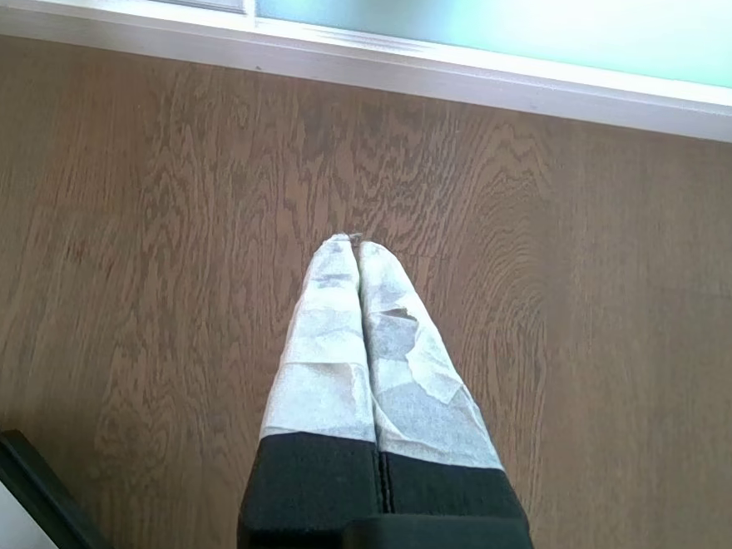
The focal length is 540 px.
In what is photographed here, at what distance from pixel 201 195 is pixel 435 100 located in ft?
1.064

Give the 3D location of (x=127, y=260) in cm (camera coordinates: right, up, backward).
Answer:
(-28.4, 1.7, -60.8)

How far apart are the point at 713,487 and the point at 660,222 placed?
321 millimetres

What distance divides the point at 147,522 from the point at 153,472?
5.4 centimetres

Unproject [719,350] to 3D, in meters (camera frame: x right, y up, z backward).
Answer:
(0.428, -0.093, -0.698)

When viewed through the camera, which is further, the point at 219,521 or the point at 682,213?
the point at 682,213

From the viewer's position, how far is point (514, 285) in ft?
2.215

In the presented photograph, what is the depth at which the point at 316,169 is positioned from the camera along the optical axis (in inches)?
26.28

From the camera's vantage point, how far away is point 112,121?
2.098 ft

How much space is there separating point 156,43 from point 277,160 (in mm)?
212

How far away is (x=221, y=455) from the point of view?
0.582 m

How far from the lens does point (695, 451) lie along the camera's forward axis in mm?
669

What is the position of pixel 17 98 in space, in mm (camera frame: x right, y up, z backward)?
(-438, 222, -626)

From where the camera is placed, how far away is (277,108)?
0.676m

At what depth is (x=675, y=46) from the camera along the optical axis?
0.618 meters

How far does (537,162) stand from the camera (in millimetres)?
712

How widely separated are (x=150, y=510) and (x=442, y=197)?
1.642ft

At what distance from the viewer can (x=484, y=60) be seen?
2.145 ft

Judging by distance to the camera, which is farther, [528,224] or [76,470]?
[528,224]

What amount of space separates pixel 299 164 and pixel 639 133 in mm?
445

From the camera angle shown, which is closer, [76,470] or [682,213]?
[76,470]
